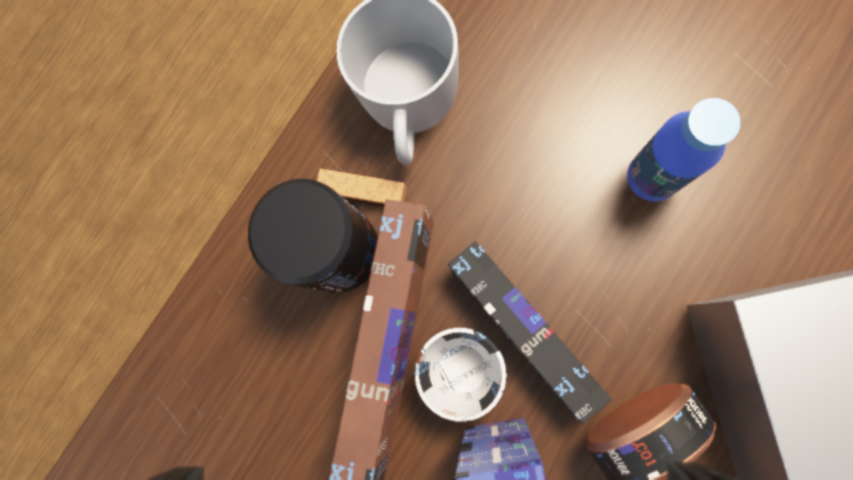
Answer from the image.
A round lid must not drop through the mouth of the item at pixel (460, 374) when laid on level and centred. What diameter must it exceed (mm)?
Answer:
62 mm
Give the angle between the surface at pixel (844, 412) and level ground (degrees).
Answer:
0 degrees
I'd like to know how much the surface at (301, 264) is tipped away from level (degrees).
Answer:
0 degrees
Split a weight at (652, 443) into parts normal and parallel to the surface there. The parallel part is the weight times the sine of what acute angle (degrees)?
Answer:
9 degrees
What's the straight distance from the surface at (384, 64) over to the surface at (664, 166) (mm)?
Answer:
256 mm
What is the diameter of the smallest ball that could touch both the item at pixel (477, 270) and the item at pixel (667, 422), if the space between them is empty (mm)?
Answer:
11 mm
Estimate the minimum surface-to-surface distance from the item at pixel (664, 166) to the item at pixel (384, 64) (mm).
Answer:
156 mm
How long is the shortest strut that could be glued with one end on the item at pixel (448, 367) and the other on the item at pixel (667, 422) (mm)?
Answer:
71 mm
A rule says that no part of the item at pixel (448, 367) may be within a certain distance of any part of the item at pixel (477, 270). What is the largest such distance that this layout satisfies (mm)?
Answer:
14 mm
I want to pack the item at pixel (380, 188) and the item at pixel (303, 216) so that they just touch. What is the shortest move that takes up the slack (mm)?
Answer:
9 mm
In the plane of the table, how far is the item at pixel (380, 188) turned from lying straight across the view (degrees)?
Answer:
11 degrees
